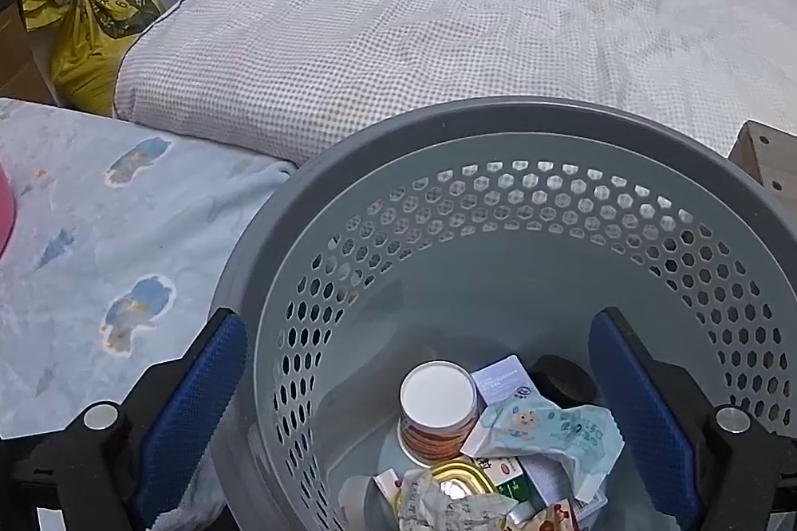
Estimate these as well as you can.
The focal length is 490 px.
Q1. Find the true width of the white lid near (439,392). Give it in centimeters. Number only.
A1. 5.4

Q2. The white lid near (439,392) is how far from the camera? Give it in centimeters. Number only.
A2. 32.6

